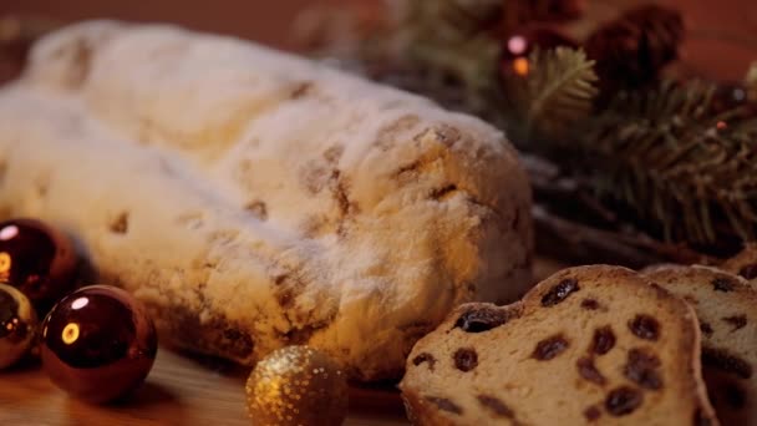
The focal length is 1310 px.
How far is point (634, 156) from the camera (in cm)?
51.5
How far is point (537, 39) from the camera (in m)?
0.529
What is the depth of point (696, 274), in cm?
42.9
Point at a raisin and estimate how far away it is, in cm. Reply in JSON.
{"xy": [482, 319], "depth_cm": 41.0}
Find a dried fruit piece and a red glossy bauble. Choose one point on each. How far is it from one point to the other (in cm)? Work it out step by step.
Dried fruit piece: pixel (726, 361), depth ≈ 39.7 cm
Red glossy bauble: pixel (98, 344), depth ≈ 41.5 cm
Offset across the image ≈ 19.5 cm
Depth offset = 41.5 − 39.7 = 1.8 cm
Total distance = √(offset across the image² + depth offset²) = √(19.5² + 1.8²) = 19.6 cm
